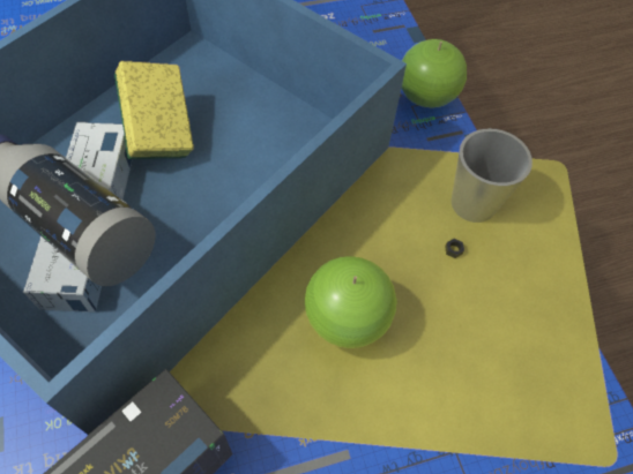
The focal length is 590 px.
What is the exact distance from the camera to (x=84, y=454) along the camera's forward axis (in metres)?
0.401

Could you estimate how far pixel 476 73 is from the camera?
1590 mm

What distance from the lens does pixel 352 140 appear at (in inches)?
21.27

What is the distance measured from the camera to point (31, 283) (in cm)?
50.0

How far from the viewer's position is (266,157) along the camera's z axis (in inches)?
24.61

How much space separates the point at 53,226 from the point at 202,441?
20.1 cm

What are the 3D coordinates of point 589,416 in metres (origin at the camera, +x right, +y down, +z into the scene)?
(0.228, 0.150, 0.501)

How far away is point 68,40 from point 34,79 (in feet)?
0.168

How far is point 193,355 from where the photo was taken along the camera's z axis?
51.5 cm

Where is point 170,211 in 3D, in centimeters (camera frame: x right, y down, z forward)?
(-14.5, -2.5, 58.6)

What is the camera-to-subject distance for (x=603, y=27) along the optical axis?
170.3 centimetres

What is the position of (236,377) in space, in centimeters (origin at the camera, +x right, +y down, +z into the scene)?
(-6.9, 12.0, 50.7)

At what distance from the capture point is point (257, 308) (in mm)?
540

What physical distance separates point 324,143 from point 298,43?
0.167m

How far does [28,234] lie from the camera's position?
22.34 inches
